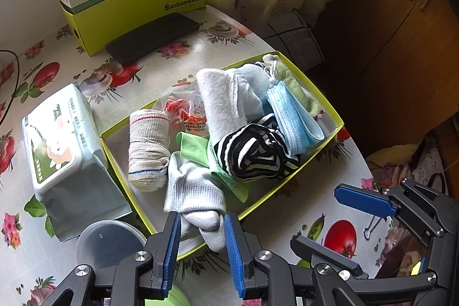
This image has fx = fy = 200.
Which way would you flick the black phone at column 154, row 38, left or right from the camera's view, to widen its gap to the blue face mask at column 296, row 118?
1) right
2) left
2
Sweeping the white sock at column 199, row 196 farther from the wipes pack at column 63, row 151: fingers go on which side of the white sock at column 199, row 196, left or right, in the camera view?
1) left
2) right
1
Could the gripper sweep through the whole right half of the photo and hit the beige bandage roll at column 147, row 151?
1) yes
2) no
2
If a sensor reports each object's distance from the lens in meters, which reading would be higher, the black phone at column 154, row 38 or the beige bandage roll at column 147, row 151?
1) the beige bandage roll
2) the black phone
2
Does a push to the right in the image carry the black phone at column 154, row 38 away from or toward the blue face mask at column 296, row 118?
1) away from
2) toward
2
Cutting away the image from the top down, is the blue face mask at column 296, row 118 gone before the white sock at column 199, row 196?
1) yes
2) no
1
